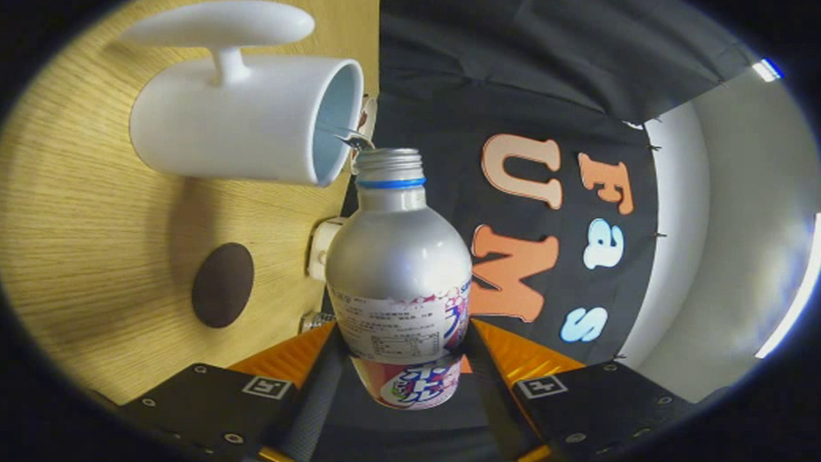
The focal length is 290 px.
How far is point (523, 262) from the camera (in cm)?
82.4
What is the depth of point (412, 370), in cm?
11.4
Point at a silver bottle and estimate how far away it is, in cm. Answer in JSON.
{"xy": [399, 255], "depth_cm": 10.0}
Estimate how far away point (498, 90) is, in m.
0.82
